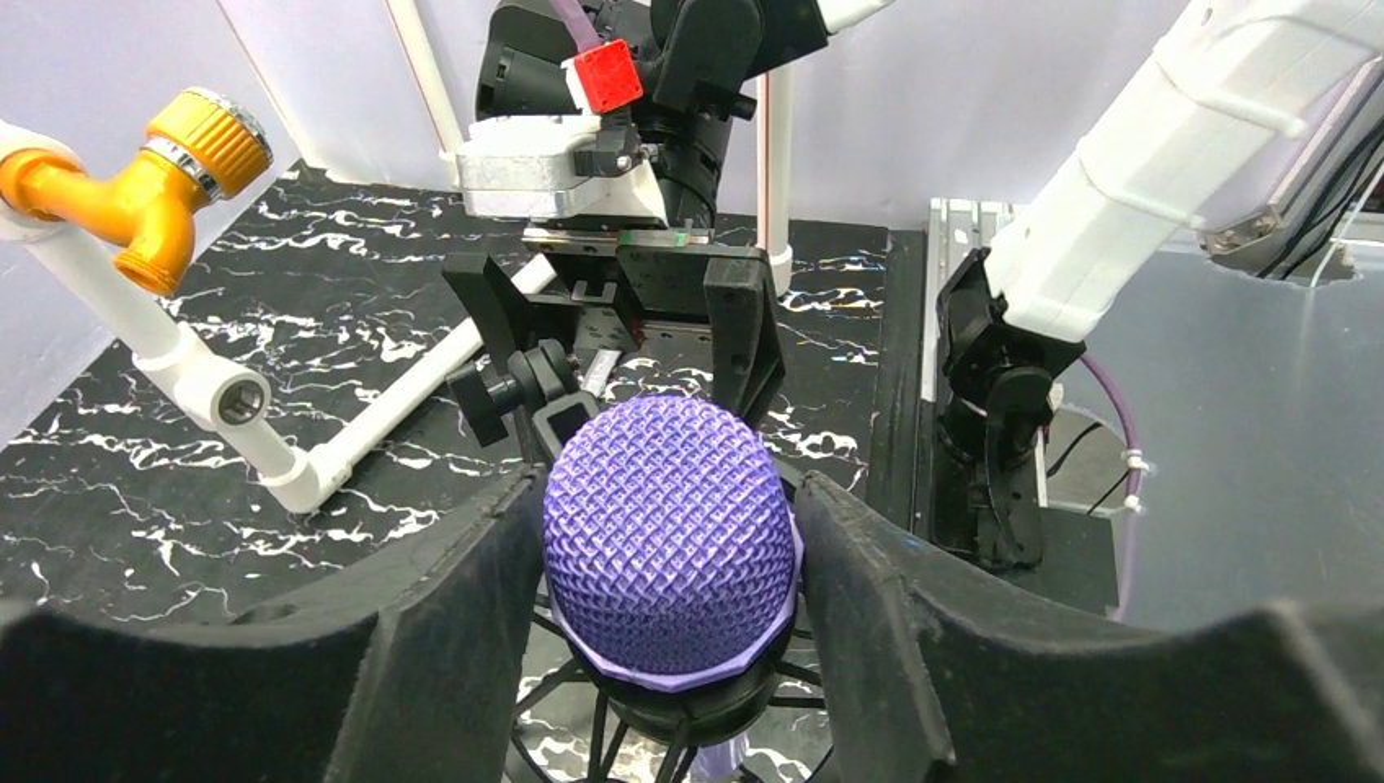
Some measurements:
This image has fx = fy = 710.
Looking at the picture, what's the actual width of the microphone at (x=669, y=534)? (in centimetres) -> 4.4 centimetres
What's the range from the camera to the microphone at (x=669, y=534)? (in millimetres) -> 115 millimetres
